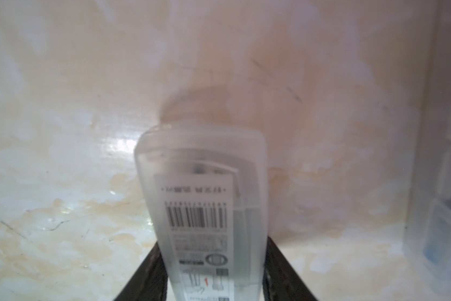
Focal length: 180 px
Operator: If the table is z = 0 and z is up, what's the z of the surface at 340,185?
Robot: 0.0 centimetres
